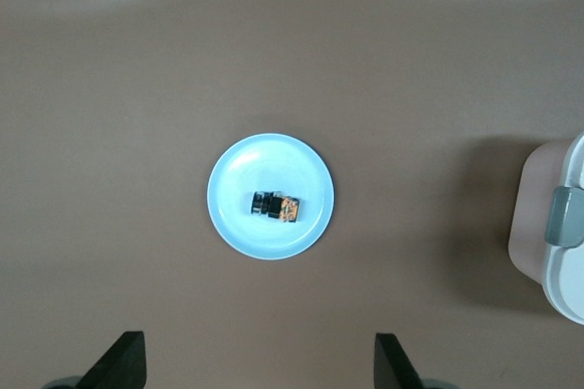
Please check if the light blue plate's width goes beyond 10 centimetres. Yes.
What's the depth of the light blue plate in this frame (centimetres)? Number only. 57.5
